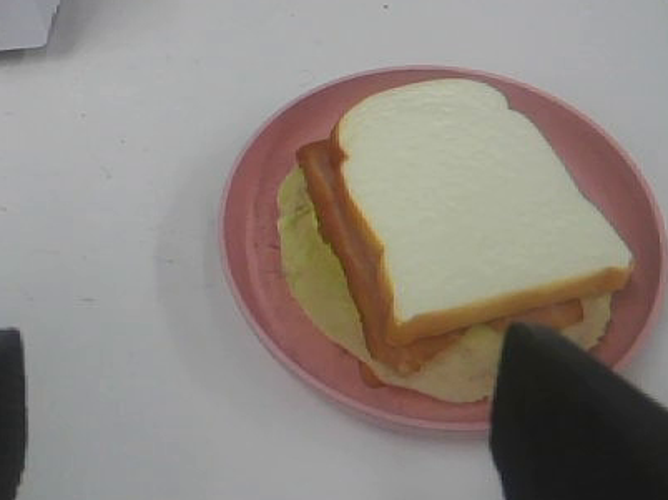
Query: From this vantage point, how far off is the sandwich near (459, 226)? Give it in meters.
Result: Approx. 0.377 m
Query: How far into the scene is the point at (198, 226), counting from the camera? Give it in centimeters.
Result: Approx. 44.0 cm
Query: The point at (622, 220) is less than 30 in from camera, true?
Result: Yes
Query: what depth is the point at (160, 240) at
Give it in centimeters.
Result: Approx. 43.5 cm
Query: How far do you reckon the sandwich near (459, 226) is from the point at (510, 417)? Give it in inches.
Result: Approx. 10.3 in
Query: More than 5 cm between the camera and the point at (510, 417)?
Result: Yes
